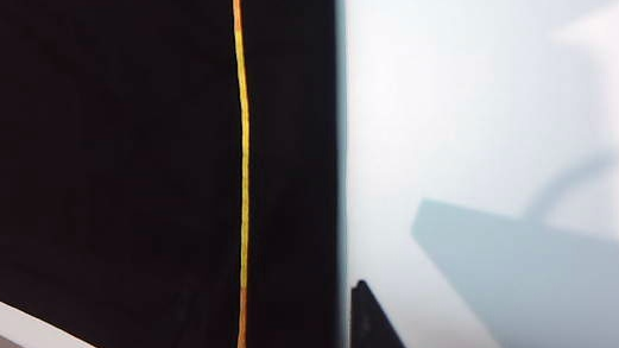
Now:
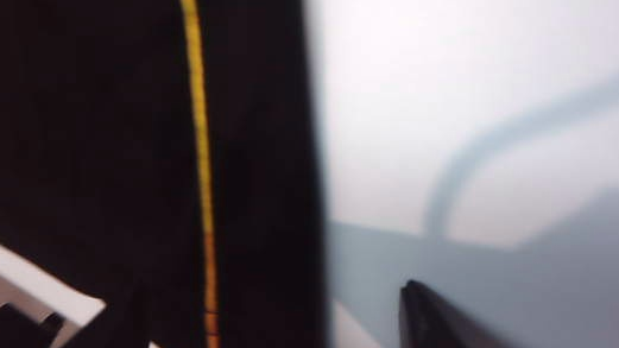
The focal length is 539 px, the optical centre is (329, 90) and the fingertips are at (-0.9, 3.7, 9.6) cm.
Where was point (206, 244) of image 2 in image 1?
[241, 297]
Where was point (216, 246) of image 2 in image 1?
[248, 299]
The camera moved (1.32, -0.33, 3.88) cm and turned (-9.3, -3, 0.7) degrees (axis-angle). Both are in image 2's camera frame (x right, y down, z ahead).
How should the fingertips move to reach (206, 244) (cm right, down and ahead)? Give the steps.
Same point in image 1: (241, 297)
Lens distortion: small
Without the rotation = (241, 297) rotated by (9.3, 3, -0.7) degrees = (275, 201)
Disparity in x = 275 - 206 = 69 px
Pixels from centre = 275 - 329 = -54 px
Depth = (focal length * move right - pixels from centre * move ahead) / disparity = (539 * 1.32 - (-54) * 3.88) / 69 = (711.48 - (-209.52)) / 69 = 921 / 69 = 13.3 cm
Right of the camera = (x - centre x) * depth / focal length = (206 - 329) * 13.3 / 539 = -3.0 cm
Down from the camera = (y - centre y) * depth / focal length = (244 - 90) * 13.3 / 539 = 3.8 cm
From the fingertips = (right, down, depth) - fingertips = (-3.0, 3.8, 13.3) - (-0.9, 3.7, 9.6) = (-2.1, 0.1, 3.7) cm
If I closed now, would that point be between the fingertips? no
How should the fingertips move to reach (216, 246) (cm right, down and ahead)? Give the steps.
Same point in image 1: (248, 299)
Lens distortion: small
Without the rotation = (248, 299) rotated by (9.3, 3, -0.7) degrees = (282, 203)
Disparity in x = 282 - 216 = 66 px
Pixels from centre = 282 - 329 = -47 px
Depth = (focal length * move right - pixels from centre * move ahead) / disparity = (539 * 1.32 - (-47) * 3.88) / 66 = (711.48 - (-182.36)) / 66 = 893.84 / 66 = 13.5 cm
Right of the camera = (x - centre x) * depth / focal length = (216 - 329) * 13.5 / 539 = -2.8 cm
Down from the camera = (y - centre y) * depth / focal length = (246 - 90) * 13.5 / 539 = 3.9 cm
From the fingertips = (right, down, depth) - fingertips = (-2.8, 3.9, 13.5) - (-0.9, 3.7, 9.6) = (-1.9, 0.2, 3.9) cm
If I closed now, would that point be between the fingertips? no
